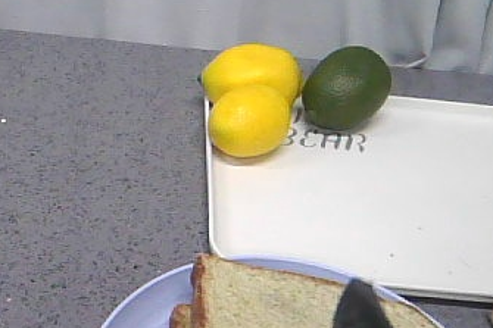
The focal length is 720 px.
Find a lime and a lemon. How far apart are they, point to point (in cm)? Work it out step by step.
Lime: at (346, 88), depth ≈ 60.7 cm
Lemon: at (247, 121), depth ≈ 56.2 cm
Difference across the image ≈ 9.4 cm
Depth difference = 60.7 − 56.2 = 4.5 cm
Distance = √(difference across the image² + depth difference²) = √(9.4² + 4.5²) = 10.4 cm
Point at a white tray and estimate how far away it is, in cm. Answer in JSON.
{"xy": [448, 199], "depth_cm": 57.5}
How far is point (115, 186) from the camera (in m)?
0.550
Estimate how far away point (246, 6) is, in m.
0.738
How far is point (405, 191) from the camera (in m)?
0.579
